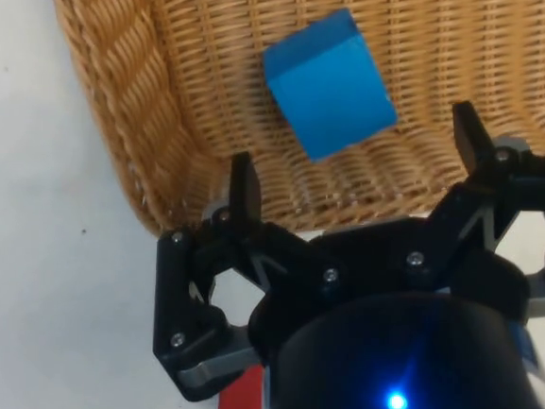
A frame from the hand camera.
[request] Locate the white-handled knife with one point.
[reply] not visible
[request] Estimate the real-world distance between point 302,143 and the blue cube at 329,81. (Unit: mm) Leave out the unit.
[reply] 34
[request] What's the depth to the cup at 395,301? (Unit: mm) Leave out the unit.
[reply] not found
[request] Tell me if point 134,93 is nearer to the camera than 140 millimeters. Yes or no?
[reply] no
